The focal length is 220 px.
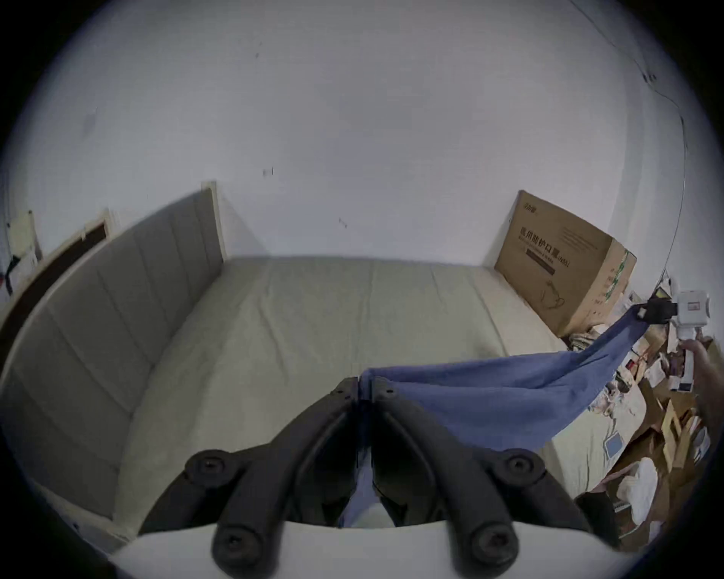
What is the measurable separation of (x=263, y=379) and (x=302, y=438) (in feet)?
1.60

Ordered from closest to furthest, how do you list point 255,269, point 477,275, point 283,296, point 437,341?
point 437,341 → point 283,296 → point 255,269 → point 477,275

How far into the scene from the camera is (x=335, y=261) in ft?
3.21

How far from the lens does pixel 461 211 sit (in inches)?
37.67

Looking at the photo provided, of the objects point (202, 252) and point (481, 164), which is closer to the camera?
point (202, 252)

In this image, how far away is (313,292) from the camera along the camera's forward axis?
769 millimetres

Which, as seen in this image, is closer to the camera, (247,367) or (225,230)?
(247,367)

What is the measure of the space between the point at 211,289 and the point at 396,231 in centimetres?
85.5

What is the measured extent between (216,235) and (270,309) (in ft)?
1.58

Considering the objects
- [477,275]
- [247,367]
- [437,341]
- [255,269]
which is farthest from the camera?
[477,275]

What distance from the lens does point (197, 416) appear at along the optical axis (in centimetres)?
34.1

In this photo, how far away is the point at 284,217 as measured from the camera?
0.90 meters

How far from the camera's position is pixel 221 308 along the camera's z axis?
646mm

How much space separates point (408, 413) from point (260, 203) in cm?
99.7

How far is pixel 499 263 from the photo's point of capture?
1.13 metres

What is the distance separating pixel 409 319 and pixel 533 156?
1.12 m

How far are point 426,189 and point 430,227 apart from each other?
18.9cm

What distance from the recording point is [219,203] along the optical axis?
80.3cm

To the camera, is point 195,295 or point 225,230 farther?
point 225,230

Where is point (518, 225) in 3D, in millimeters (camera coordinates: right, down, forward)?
(853, -354, 946)

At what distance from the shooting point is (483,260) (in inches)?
44.70

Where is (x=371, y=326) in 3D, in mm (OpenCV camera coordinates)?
(30, 114, 658)

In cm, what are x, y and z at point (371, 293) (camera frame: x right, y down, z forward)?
(3.7, 1.3, 80.4)
